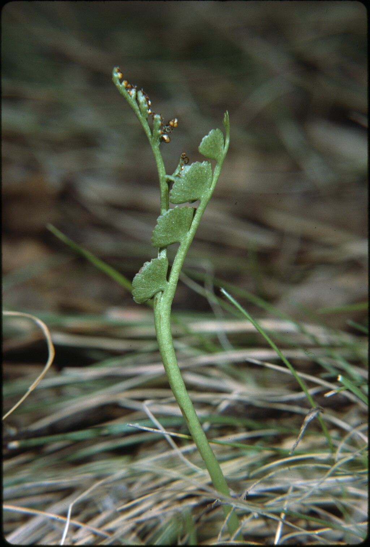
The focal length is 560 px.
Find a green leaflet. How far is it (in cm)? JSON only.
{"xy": [150, 280], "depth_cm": 7.5}
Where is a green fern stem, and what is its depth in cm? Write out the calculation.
Pixel: (189, 406)
Edges: (156, 294), (239, 538)
Span in pixels = √((239 - 156)² + (538 - 294)²) = 258 px
Real span ≈ 3.5 cm
Depth = focal length × real span / span in pixels = 560 × 3.5 / 258 = 7.6 cm
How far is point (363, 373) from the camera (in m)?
0.118
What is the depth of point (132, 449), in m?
0.114
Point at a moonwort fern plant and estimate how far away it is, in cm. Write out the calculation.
Pixel: (181, 234)
Edges: (116, 67), (231, 533)
Span in pixels = √((231 - 116)² + (533 - 67)²) = 480 px
Real span ≈ 6.4 cm
Depth = focal length × real span / span in pixels = 560 × 6.4 / 480 = 7.5 cm
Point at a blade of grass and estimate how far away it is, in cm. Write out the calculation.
Pixel: (283, 360)
Edges: (224, 289), (332, 450)
Span in pixels = √((332 - 224)² + (450 - 289)²) = 194 px
Real span ≈ 3.0 cm
Depth = focal length × real span / span in pixels = 560 × 3.0 / 194 = 8.7 cm
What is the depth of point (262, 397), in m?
0.115
